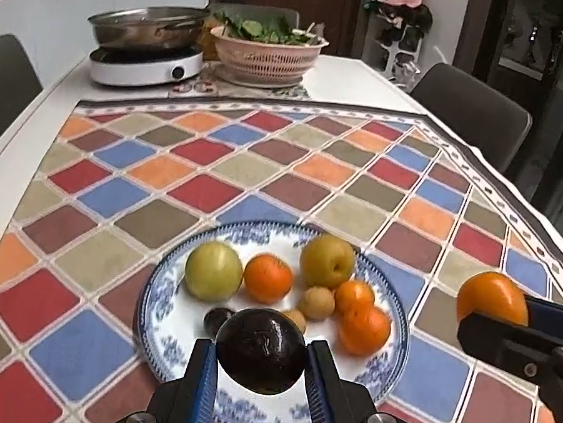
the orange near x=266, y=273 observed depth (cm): 30.6
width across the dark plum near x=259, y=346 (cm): 2.8
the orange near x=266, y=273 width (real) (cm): 4.0
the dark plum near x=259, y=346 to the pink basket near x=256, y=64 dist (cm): 70.7
